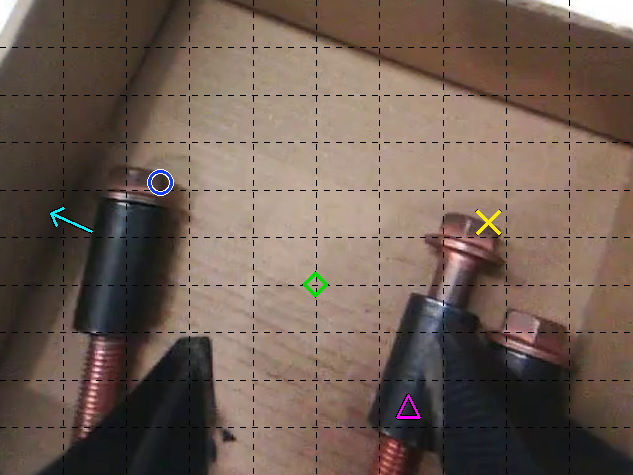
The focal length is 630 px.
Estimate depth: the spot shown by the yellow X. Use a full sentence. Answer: The camera is separated from the spot shown by the yellow X by 6.4 in.
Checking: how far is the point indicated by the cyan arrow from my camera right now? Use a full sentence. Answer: The point indicated by the cyan arrow sits 6.5 in from the camera.
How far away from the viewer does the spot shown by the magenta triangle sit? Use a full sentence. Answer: The estimated depth of the spot shown by the magenta triangle from the camera is 5.8 in.
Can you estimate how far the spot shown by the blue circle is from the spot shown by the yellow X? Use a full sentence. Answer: As the crow flies, the spot shown by the yellow X to the spot shown by the blue circle is 3.3 in.
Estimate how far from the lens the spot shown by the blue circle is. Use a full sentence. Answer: Relative to the camera, the spot shown by the blue circle sits at a depth of 6.3 in.
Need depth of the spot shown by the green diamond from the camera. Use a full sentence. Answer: The z-distance from the camera to the spot shown by the green diamond is 6.6 in.
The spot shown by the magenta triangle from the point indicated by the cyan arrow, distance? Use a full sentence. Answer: A string stretched from the spot shown by the magenta triangle to the point indicated by the cyan arrow would measure 4.0 in.
